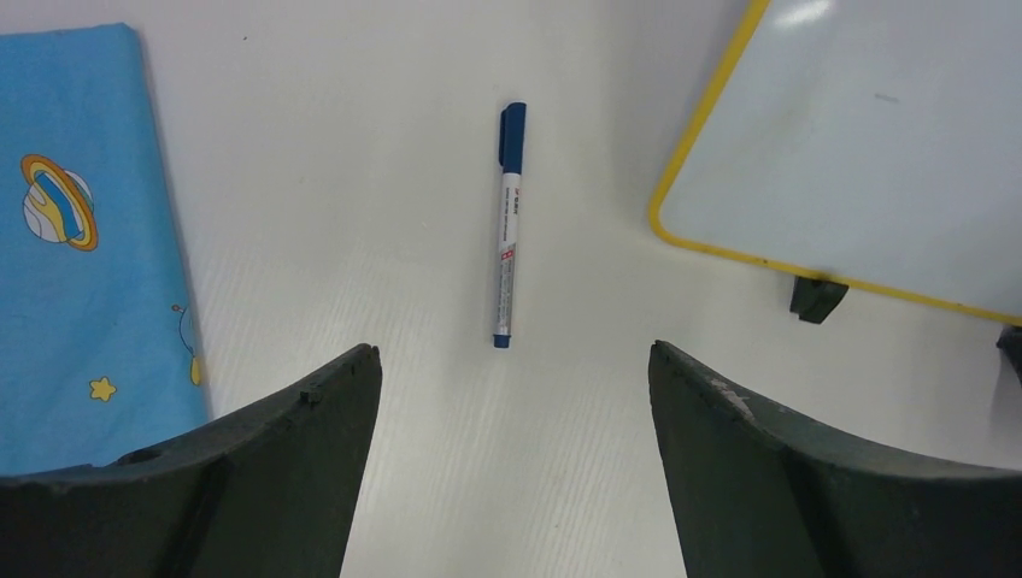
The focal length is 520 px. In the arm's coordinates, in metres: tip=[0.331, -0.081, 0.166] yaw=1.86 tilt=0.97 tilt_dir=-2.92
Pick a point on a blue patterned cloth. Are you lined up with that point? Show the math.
Blue patterned cloth: at (100, 394)
Where the gripper would land if it went straight down: (489, 344)
Gap right in the image ≈ -0.201 m
Gap up in the image ≈ -0.025 m
Image right, in the arm's axes = (cos(yaw), sin(yaw)) = (cos(1.86), sin(1.86)) = (-0.285, 0.958)
Image up, in the arm's axes = (-sin(yaw), cos(yaw)) = (-0.958, -0.285)
Move = gap right × image right + gap up × image up = -0.201 × (-0.285, 0.958) + (-0.025) × (-0.958, -0.285) = (0.081, -0.185) m
New position = tip + move = (0.331, -0.081) + (0.081, -0.185) = (0.412, -0.266) m
Distance to move = √(0.081² + (-0.185)²) = 0.202 m
Lined up (within 0.02 m)? 0.202 ≥ 0.02, so no
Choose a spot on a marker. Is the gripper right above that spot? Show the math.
Marker: at (512, 117)
Where the gripper would land if it went straight down: (489, 344)
Gap right in the image ≈ 0.013 m
Gap up in the image ≈ 0.130 m
Image right, in the arm's axes = (cos(yaw), sin(yaw)) = (cos(1.86), sin(1.86)) = (-0.285, 0.958)
Image up, in the arm's axes = (-sin(yaw), cos(yaw)) = (-0.958, -0.285)
Move = gap right × image right + gap up × image up = 0.013 × (-0.285, 0.958) + 0.130 × (-0.958, -0.285) = (-0.128, -0.025) m
New position = tip + move = (0.331, -0.081) + (-0.128, -0.025) = (0.203, -0.106) m
Distance to move = √((-0.128)² + (-0.025)²) = 0.130 m
Lined up (within 0.02 m)? 0.130 ≥ 0.02, so no
